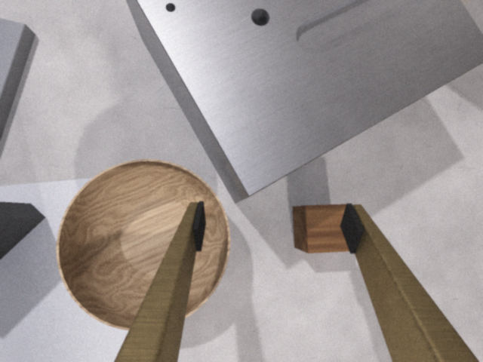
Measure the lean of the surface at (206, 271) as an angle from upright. 32°
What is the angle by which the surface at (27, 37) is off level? 90°
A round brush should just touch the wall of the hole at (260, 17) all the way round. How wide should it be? 0.009 m
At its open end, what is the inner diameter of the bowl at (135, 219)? 0.088 m
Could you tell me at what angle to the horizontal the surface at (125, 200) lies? 45°
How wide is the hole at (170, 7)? 0.005 m
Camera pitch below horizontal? 81°
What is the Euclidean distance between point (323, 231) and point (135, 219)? 0.123 m
